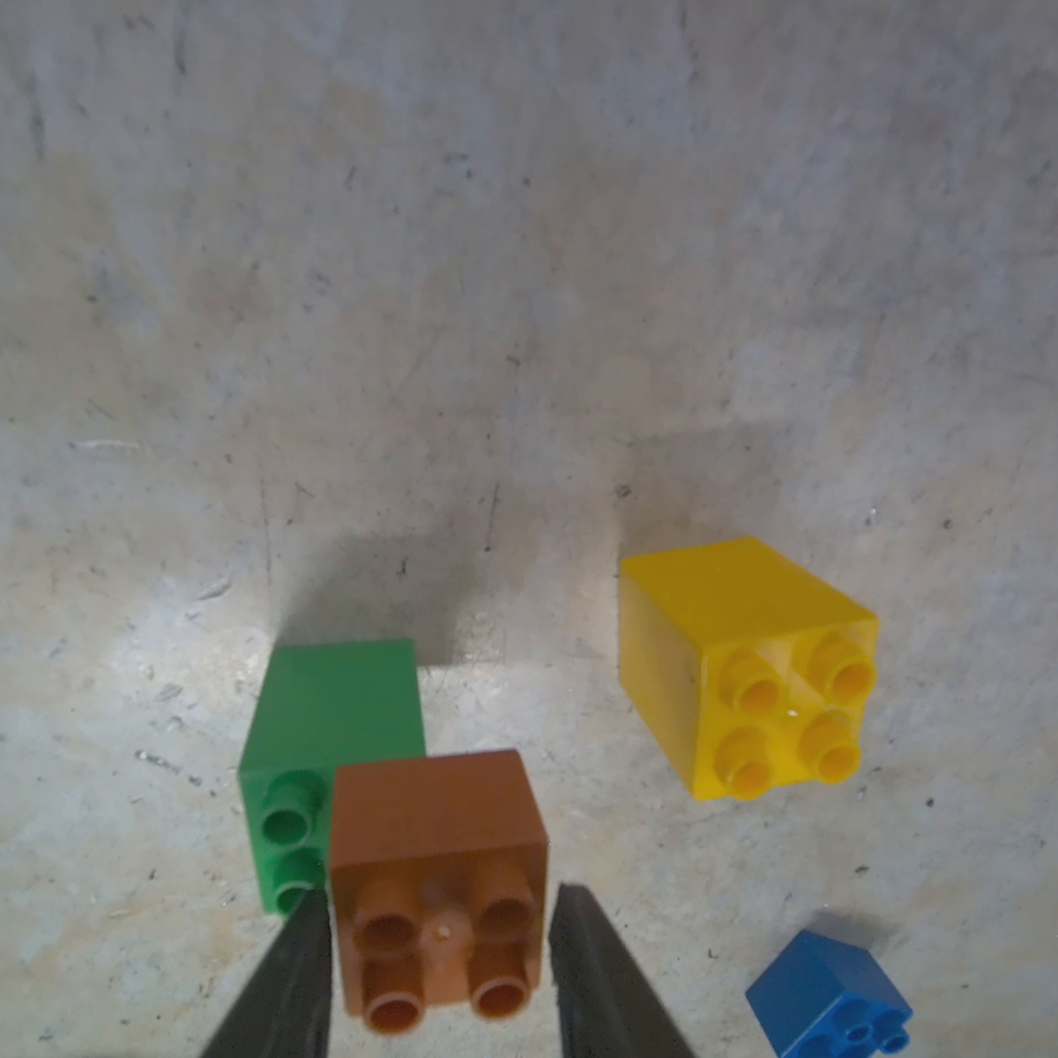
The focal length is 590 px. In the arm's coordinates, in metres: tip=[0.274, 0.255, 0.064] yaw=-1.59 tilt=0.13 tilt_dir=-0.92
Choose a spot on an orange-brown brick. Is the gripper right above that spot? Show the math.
Orange-brown brick: at (435, 823)
Where the gripper would land: (456, 900)
Offset right in the image: about -0.003 m
Offset up in the image: about 0.016 m
Image right, in the arm's axes = (cos(yaw), sin(yaw)) = (cos(-1.59), sin(-1.59)) = (-0.019, -1.000)
Image up, in the arm's axes = (-sin(yaw), cos(yaw)) = (1.000, -0.019)
Move = offset right * image right + offset up * image up = -0.003 * (-0.019, -1.000) + 0.016 * (1.000, -0.019) = (0.016, 0.003) m
Goal = tip + move = (0.274, 0.255) + (0.016, 0.003) = (0.290, 0.258) m
Distance to move = sqrt(0.016^2 + 0.003^2) = 0.016 m
Lined up (within 0.02 m)? 0.016 < 0.02, so yes
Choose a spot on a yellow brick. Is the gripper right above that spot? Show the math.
Yellow brick: at (716, 641)
Where the gripper would land: (456, 900)
Offset right in the image: about 0.046 m
Offset up in the image: about 0.033 m
Image right, in the arm's axes = (cos(yaw), sin(yaw)) = (cos(-1.59), sin(-1.59)) = (-0.019, -1.000)
Image up, in the arm's axes = (-sin(yaw), cos(yaw)) = (1.000, -0.019)
Move = offset right * image right + offset up * image up = 0.046 * (-0.019, -1.000) + 0.033 * (1.000, -0.019) = (0.032, -0.047) m
Goal = tip + move = (0.274, 0.255) + (0.032, -0.047) = (0.306, 0.208) m
Distance to move = sqrt(0.032^2 + (-0.047)^2) = 0.057 m
Lined up (within 0.02 m)? 0.057 >= 0.02, so no
